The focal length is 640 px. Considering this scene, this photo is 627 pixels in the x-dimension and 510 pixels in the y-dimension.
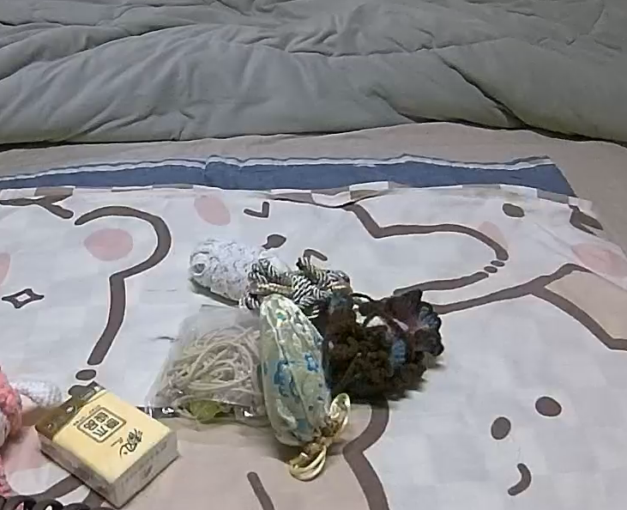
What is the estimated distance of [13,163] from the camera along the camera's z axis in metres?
0.718

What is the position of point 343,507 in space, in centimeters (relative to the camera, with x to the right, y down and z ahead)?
(2.0, 14.2, 34.5)

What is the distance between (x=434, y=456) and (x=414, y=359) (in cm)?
7.1

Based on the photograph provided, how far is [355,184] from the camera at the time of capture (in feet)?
2.184

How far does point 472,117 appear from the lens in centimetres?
84.2

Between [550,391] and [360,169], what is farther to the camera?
[360,169]

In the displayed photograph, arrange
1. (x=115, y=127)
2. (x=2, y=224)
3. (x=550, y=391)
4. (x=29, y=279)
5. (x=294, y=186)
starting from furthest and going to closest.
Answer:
(x=115, y=127), (x=294, y=186), (x=2, y=224), (x=29, y=279), (x=550, y=391)

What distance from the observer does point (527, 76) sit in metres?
0.825

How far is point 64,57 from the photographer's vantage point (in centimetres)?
76.3

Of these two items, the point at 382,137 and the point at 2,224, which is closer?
the point at 2,224

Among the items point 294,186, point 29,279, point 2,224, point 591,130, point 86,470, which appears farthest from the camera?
point 591,130

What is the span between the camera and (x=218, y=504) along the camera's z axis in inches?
13.44

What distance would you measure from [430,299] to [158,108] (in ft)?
1.435

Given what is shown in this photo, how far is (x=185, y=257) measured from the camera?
0.540 metres

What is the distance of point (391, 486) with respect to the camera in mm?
360

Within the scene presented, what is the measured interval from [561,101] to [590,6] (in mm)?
287

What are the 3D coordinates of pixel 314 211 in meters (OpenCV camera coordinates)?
(0.001, -0.041, 0.608)

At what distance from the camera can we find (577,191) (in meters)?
0.715

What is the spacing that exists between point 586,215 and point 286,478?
44.0cm

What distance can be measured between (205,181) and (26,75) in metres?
0.301

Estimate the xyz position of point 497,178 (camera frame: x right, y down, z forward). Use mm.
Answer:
(208, -92, 705)

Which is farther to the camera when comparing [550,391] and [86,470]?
[550,391]

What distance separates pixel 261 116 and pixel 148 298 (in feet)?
1.192
